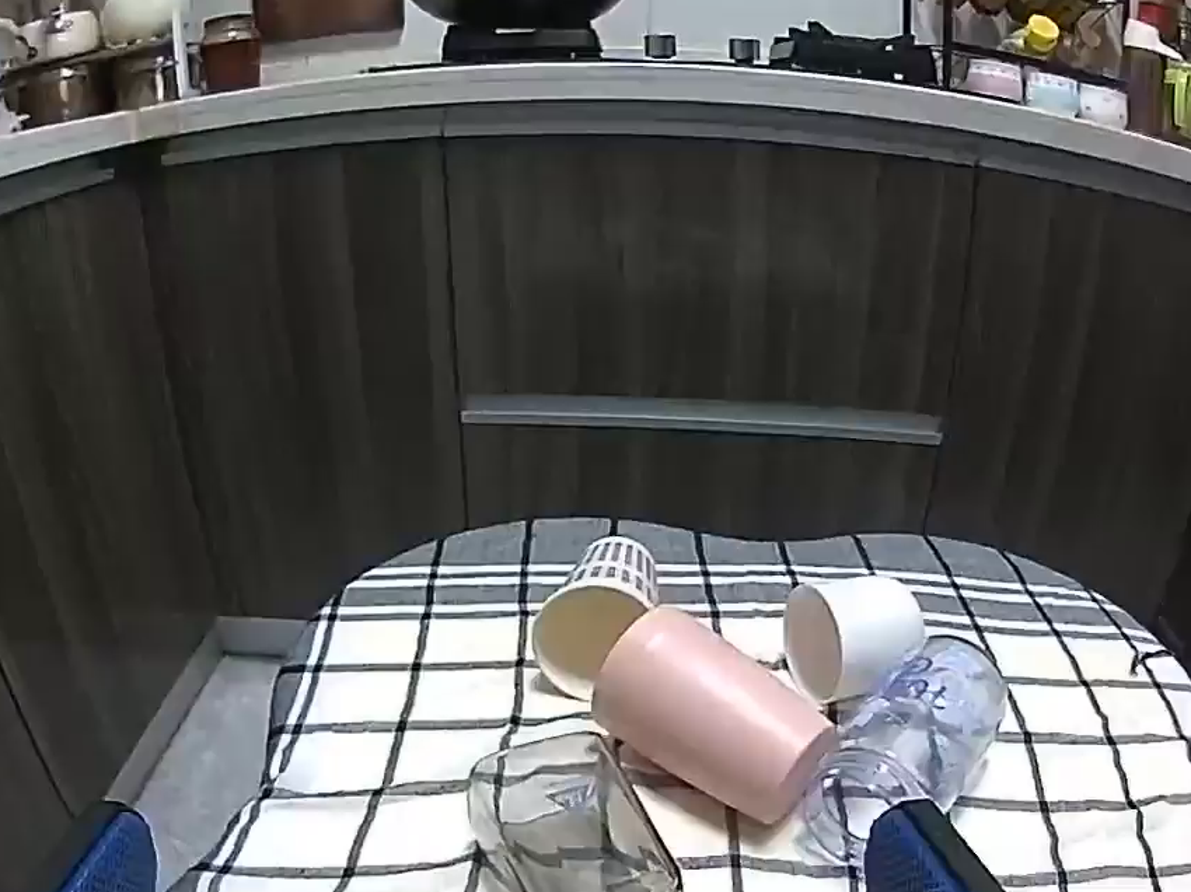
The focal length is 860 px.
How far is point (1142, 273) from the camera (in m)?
0.796
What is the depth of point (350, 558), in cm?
116.9
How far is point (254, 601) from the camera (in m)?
1.233
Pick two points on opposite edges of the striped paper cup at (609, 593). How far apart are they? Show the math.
True size ≈ 9.6 cm
Endpoints: (547, 676), (644, 548)
Apparent size = √((644 - 547)² + (676 - 548)²) = 161 px
